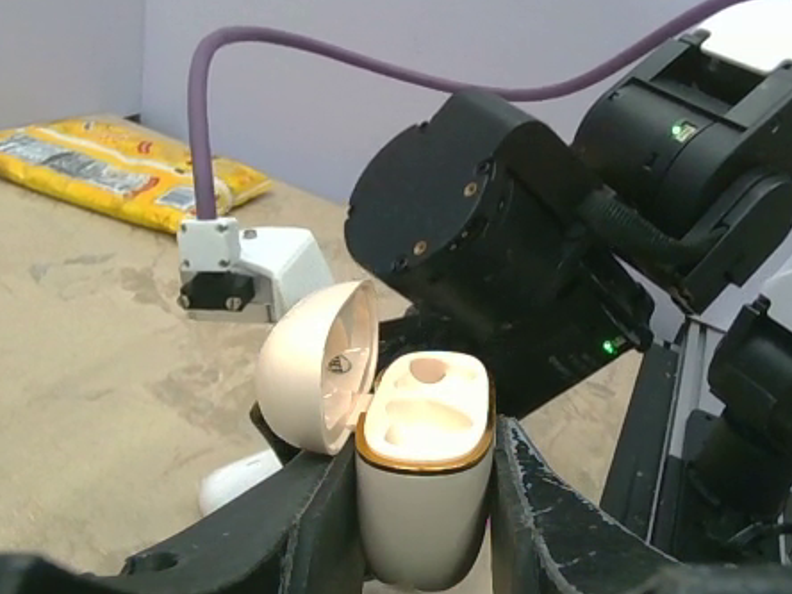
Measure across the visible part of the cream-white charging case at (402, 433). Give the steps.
True span ~ 5.1 cm
Endpoints: (305, 297), (480, 542)
Span in the image = sqrt((480 - 305)**2 + (542 - 297)**2) = 301 px
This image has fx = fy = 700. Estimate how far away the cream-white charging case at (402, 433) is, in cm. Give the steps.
Distance from the camera = focal length * true span / span in the image = 700 * 5.1 / 301 = 11.9 cm
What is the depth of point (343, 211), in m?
0.78
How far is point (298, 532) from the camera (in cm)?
8.5
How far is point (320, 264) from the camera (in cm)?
29.6
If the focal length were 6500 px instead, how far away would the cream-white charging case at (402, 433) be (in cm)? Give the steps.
Distance from the camera = focal length * true span / span in the image = 6500 * 5.1 / 301 = 110.1 cm
